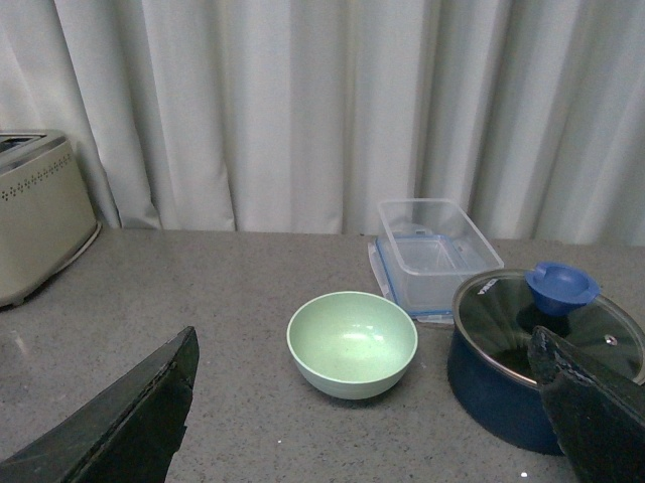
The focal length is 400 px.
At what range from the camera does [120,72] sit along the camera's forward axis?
1.894 ft

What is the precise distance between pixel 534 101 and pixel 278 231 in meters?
0.450

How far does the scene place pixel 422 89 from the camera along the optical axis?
58.5cm

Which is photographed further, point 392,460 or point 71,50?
point 71,50

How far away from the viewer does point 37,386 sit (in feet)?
1.397

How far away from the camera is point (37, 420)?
0.392m

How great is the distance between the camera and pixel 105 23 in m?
0.539

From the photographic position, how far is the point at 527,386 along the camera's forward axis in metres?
0.314

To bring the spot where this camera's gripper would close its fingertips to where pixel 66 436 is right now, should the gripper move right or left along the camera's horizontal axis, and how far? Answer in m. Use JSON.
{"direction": "left", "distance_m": 0.050}

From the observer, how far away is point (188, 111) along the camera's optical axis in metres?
0.592

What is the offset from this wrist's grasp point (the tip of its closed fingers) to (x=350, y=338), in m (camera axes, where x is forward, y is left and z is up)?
(0.363, -0.024, -0.084)

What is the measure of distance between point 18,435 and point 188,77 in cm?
47.1

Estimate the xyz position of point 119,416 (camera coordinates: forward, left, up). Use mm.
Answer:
(69, 35, -30)

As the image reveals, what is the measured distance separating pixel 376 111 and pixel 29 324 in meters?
0.559

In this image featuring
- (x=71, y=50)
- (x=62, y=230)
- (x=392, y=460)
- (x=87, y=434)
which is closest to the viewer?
(x=87, y=434)

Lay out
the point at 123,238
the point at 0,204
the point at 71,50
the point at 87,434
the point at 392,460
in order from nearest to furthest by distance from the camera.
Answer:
the point at 87,434, the point at 392,460, the point at 0,204, the point at 71,50, the point at 123,238

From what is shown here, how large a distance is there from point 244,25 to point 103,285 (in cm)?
41.9

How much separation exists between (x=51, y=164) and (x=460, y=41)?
614 mm

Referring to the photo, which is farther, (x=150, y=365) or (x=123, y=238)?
(x=123, y=238)

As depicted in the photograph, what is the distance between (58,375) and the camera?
439 millimetres

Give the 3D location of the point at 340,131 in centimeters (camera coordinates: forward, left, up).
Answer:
(62.0, -2.7, 17.8)

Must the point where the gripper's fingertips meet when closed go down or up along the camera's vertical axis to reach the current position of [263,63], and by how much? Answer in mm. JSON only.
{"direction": "up", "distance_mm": 280}

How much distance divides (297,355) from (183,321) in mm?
187

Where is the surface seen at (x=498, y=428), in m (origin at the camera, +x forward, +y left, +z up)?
(0.361, -0.159, -0.165)

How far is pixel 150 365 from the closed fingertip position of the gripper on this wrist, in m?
0.047

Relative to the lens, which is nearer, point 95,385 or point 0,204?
point 95,385

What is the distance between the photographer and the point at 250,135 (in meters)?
0.619
